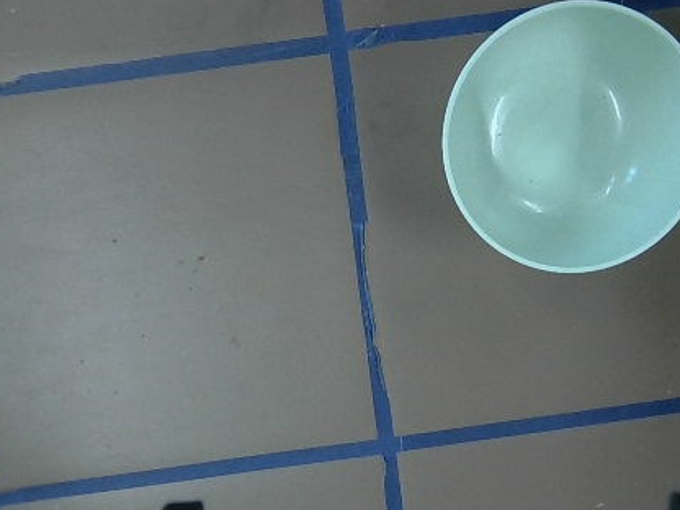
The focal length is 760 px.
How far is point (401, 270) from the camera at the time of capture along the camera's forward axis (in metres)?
0.446

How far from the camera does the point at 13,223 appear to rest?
0.443 metres

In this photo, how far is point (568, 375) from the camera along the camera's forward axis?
1.502ft

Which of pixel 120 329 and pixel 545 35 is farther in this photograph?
pixel 120 329

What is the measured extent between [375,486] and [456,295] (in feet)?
0.430

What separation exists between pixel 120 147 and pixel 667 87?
0.978 feet

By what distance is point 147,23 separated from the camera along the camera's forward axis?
0.420m

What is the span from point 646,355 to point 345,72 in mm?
247

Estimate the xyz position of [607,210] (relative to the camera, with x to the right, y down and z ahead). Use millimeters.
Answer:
(150, -25, 420)

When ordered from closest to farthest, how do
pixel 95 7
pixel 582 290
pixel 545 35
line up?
pixel 545 35, pixel 95 7, pixel 582 290

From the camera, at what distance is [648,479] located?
470 mm

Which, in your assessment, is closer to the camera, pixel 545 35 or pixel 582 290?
pixel 545 35

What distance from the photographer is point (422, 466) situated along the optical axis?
470 millimetres

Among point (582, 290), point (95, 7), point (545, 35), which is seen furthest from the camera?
point (582, 290)

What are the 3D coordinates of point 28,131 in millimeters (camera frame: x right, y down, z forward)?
(-174, -69, 432)

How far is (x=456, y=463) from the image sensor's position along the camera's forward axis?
470 millimetres

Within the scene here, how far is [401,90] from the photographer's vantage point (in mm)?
425

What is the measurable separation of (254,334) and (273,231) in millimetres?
63

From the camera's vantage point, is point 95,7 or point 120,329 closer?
point 95,7

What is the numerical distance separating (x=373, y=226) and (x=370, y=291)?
39mm

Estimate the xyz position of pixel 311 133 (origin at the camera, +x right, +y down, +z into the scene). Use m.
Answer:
(-0.016, -0.069, 0.431)

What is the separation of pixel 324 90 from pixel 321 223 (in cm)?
7.5

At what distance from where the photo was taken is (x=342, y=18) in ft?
1.370
